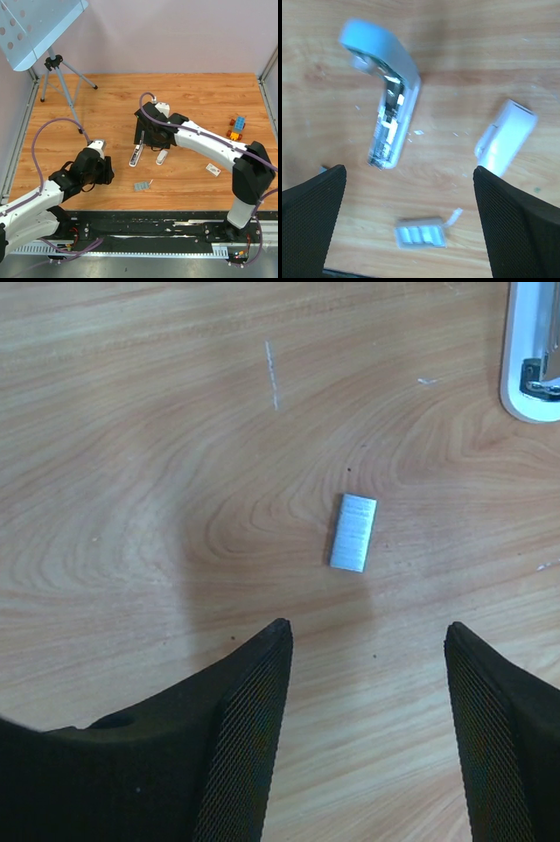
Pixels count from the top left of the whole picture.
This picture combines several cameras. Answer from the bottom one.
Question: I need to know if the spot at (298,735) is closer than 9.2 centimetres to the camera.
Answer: No

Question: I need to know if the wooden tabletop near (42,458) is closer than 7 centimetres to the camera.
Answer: No

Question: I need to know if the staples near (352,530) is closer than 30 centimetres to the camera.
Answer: Yes

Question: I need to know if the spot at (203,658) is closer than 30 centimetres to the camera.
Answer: Yes

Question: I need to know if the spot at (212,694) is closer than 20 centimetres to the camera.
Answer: Yes

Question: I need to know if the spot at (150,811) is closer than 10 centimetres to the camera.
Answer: Yes

